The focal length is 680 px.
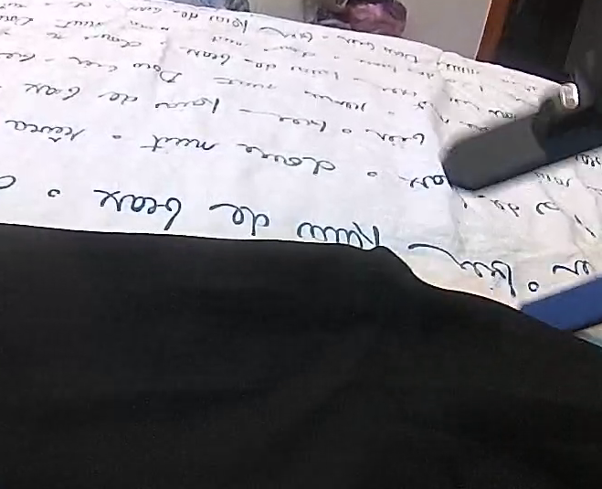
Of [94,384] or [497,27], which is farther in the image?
[497,27]

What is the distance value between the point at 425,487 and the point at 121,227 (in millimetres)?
144

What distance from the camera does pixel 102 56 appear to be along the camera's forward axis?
1.446 feet

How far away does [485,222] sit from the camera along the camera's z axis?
0.31m

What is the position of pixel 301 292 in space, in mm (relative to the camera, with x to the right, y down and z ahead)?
(0, 15, 207)

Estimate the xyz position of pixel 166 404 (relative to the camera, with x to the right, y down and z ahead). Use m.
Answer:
(-0.033, 0.039, 0.161)

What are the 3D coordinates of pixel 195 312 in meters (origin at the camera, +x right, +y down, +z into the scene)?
(-0.030, 0.019, 0.190)

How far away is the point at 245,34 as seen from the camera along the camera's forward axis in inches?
22.53

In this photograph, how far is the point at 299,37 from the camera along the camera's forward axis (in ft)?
1.98

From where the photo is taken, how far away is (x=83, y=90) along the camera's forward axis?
1.225 feet

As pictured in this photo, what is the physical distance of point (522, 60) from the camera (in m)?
3.59

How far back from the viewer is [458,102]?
1.667ft

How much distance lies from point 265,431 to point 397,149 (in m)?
0.24

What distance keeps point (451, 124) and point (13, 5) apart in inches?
15.71

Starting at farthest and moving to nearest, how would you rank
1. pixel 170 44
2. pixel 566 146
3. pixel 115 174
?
pixel 170 44, pixel 115 174, pixel 566 146

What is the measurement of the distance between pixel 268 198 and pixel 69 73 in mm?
192

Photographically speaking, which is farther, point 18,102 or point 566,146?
point 18,102

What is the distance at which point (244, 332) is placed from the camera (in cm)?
18.8

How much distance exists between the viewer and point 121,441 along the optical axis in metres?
0.15

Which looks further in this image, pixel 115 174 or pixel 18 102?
pixel 18 102

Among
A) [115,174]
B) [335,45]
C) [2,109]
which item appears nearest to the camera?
[115,174]

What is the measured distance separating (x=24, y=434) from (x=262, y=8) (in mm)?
1917

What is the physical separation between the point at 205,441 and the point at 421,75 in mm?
464
